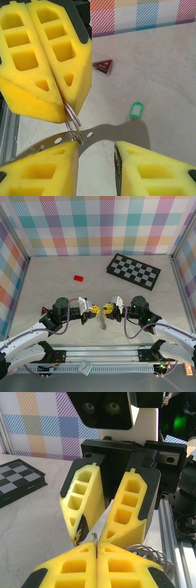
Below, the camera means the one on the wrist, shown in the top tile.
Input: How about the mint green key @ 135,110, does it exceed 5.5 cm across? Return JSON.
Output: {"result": false}
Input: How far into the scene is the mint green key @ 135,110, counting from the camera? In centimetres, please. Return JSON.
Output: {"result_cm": 38.9}
